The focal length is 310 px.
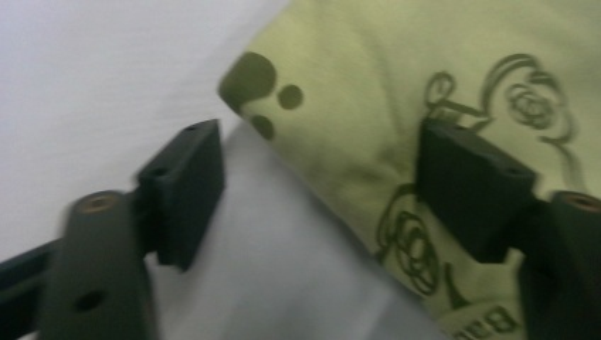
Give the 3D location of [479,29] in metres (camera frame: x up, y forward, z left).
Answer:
(0.046, 0.100, -0.059)

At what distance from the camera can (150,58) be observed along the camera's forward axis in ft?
0.370

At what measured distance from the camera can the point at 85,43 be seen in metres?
0.110

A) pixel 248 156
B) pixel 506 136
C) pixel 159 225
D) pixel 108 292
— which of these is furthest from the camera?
pixel 248 156

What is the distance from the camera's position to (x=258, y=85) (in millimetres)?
84

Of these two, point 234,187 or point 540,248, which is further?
point 234,187

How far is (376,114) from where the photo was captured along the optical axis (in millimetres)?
86

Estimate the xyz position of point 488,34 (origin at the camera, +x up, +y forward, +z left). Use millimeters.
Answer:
(45, 100, -62)

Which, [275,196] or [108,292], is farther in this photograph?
[275,196]

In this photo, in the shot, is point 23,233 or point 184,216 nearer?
point 184,216

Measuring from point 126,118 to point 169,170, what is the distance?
5.1 cm

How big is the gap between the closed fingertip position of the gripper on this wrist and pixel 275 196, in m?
0.019

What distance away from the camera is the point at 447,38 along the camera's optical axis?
3.73 inches

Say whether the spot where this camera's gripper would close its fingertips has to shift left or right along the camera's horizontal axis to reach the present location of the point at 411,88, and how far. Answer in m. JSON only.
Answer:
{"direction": "right", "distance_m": 0.028}

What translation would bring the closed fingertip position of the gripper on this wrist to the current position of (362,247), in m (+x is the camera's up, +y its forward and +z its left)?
(-0.032, 0.003, -0.017)

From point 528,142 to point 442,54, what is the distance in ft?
0.125

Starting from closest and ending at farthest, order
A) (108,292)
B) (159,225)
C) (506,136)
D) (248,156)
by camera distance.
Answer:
(108,292) < (159,225) < (506,136) < (248,156)

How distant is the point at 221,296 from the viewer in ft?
0.322

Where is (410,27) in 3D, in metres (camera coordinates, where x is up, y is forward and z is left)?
(0.042, 0.091, -0.032)

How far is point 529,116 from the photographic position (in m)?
0.099

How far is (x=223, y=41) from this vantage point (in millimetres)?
119

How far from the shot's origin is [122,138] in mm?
104

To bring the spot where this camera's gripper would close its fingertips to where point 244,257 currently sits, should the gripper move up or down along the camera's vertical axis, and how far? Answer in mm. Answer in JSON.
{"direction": "down", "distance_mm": 34}

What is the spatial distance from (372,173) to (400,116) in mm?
17

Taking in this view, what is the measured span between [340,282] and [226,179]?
0.175 feet

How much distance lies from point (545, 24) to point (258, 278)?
130mm
